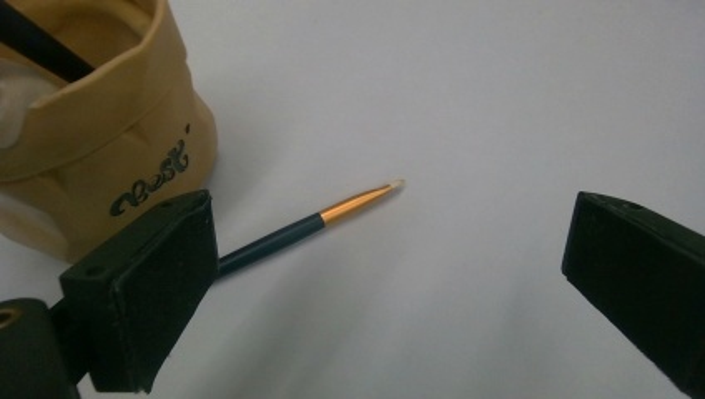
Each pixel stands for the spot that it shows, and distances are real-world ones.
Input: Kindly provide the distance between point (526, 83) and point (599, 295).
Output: around 6.6 in
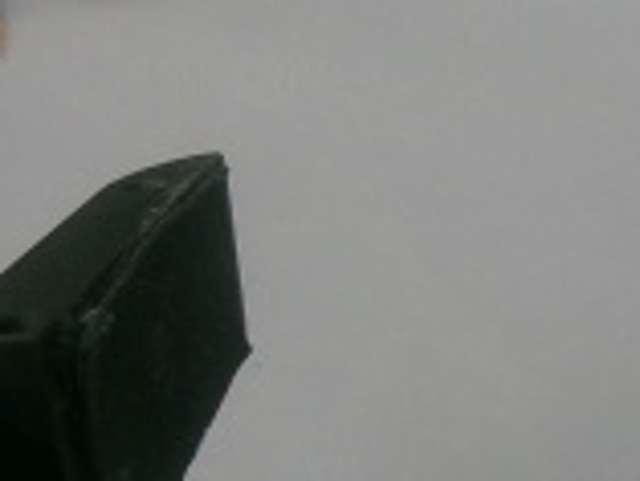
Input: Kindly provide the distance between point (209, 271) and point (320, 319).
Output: around 5.2 in
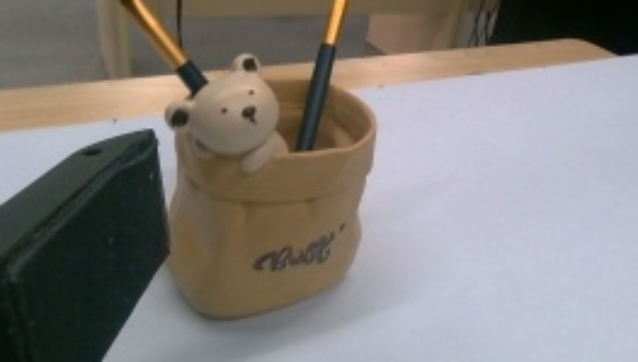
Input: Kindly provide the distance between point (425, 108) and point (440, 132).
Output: around 1.4 in
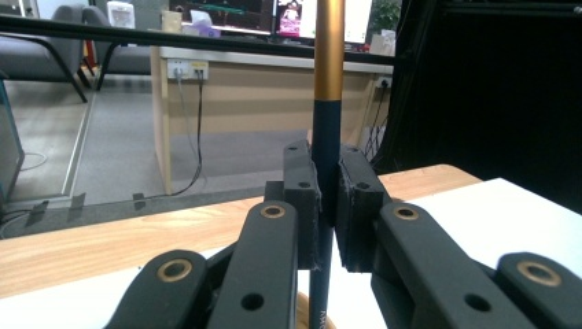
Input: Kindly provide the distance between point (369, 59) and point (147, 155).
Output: around 59.2 in
